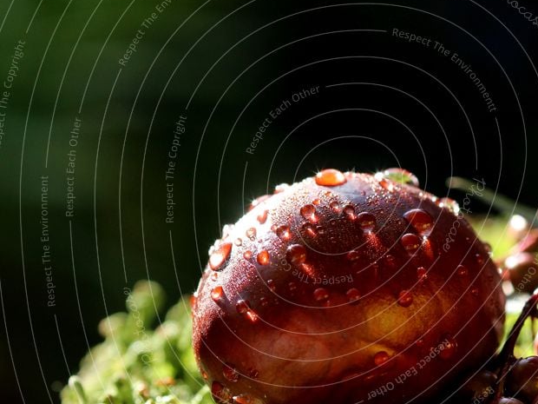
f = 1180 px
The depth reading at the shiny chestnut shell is 119 mm.
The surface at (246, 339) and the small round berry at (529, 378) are 30 mm apart.
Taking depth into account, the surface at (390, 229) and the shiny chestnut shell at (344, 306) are 10 mm apart.
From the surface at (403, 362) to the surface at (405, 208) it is 17 mm.
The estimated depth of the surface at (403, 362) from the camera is 120 mm.
